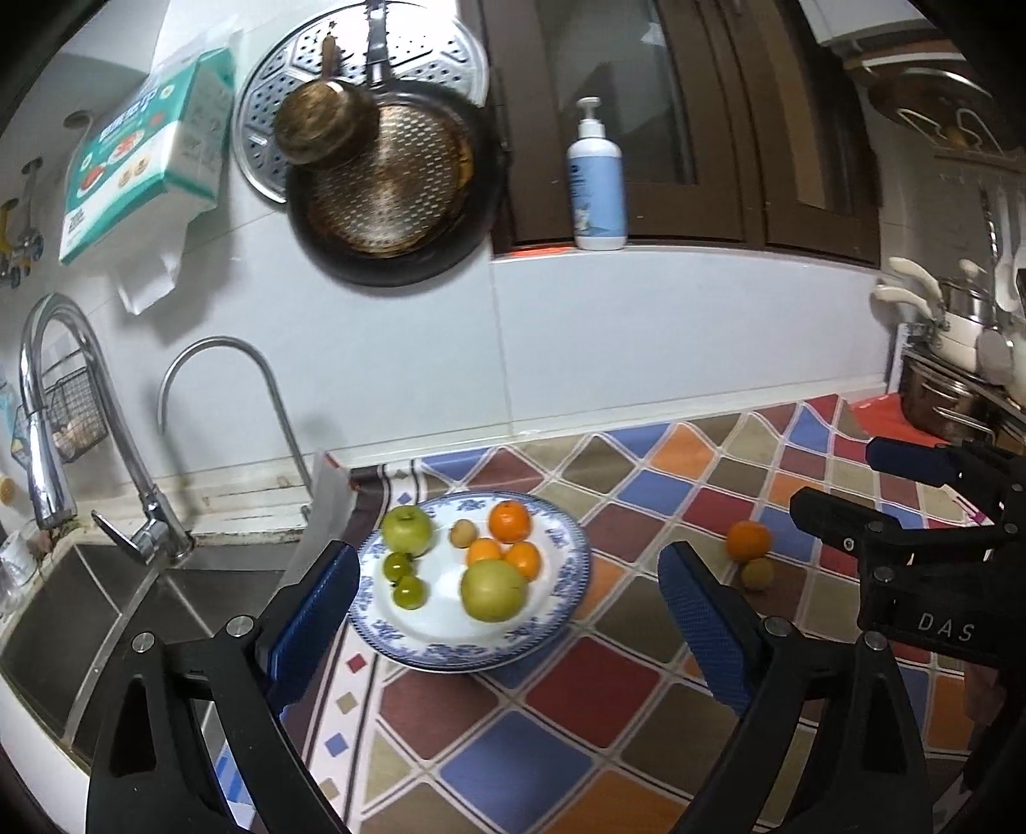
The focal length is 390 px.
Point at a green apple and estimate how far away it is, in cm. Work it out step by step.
Pixel: (408, 531)
Opposite edges: (381, 523), (432, 535)
Size in pixels = √((432 - 381)² + (535 - 523)²) = 52 px
Actual size ≈ 4.8 cm
Depth = focal length × actual size / size in pixels = 390 × 4.8 / 52 = 36.0 cm
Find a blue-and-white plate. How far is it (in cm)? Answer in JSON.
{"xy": [433, 638], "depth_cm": 26.7}
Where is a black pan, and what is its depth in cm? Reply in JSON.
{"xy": [433, 131], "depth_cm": 27.4}
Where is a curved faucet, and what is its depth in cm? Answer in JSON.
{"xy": [193, 348], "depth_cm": 24.6}
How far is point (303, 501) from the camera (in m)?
0.46
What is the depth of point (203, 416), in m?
0.42
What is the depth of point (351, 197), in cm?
29.6
